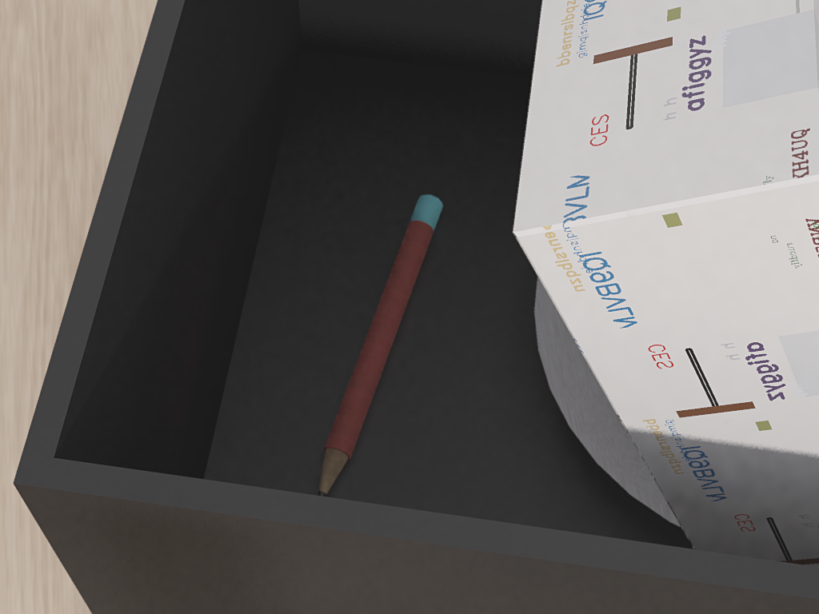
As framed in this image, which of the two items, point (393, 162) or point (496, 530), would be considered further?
point (393, 162)

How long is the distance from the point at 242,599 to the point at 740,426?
4.88 inches

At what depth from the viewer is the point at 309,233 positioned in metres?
0.52

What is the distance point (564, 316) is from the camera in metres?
0.29

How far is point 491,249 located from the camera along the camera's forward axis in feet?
1.68

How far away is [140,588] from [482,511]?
0.499 feet

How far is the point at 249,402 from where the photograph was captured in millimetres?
481

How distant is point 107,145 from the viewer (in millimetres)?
535

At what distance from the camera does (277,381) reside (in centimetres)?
48.5

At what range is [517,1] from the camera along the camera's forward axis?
1.685 feet

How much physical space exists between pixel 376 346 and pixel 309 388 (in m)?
0.03

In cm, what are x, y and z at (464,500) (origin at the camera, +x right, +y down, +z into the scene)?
(1.8, 6.4, 46.6)

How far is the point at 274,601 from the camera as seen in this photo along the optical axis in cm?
33.5

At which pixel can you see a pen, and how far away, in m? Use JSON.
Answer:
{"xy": [379, 340], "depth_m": 0.483}

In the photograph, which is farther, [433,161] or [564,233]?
[433,161]

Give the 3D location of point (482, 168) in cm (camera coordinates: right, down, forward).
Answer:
(2.8, -5.2, 53.0)

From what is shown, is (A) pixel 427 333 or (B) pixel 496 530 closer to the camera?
(B) pixel 496 530

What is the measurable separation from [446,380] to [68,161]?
0.17 meters
